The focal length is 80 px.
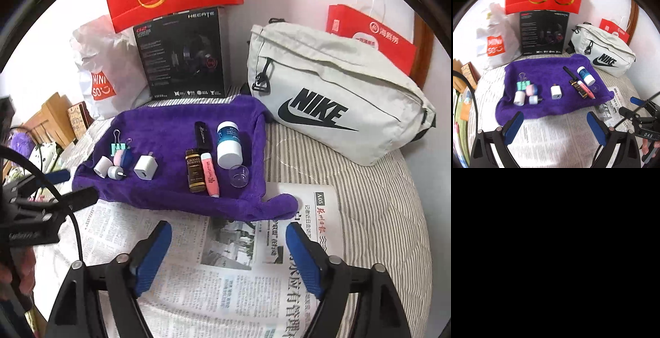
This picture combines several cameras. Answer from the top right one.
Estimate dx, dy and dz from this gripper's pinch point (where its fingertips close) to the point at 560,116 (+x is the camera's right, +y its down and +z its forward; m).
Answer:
(0.014, 0.038, 0.079)

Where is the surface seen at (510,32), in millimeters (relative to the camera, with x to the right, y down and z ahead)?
(-172, -221, 213)

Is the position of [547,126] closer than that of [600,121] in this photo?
No

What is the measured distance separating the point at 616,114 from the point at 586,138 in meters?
0.151

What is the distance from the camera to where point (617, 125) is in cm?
19.1

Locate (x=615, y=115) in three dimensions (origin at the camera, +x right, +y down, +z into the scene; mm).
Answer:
(219, 92, 217)

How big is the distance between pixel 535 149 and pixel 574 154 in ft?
0.325

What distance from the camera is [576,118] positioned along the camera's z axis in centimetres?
21.0

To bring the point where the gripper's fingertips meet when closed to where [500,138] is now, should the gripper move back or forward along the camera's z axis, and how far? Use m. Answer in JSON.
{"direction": "back", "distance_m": 0.080}

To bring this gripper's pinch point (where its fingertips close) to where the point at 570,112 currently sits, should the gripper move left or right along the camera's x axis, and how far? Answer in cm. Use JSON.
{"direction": "right", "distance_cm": 4.2}

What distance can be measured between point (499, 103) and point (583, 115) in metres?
0.239

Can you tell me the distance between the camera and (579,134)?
7.19 inches

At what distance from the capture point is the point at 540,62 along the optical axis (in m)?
0.300

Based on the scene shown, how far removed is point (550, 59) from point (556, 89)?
0.146 m

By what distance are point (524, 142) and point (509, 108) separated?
94 millimetres

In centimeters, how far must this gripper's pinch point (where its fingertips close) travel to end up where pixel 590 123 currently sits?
6.2

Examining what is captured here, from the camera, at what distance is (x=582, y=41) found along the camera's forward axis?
0.298m

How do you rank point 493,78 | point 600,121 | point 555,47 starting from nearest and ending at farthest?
point 600,121
point 493,78
point 555,47

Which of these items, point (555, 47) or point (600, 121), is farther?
point (555, 47)

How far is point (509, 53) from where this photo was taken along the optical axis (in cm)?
27.8

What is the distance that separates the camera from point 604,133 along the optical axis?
0.199 ft

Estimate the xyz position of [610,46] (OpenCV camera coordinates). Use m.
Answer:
(0.259, -0.208, 0.268)

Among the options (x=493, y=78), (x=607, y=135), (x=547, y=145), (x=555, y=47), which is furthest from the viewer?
(x=555, y=47)

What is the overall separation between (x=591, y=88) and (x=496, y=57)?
1.319 ft

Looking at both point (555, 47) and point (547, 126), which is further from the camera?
point (555, 47)

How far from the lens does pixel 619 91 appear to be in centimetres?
27.4

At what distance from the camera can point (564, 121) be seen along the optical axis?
0.202 meters
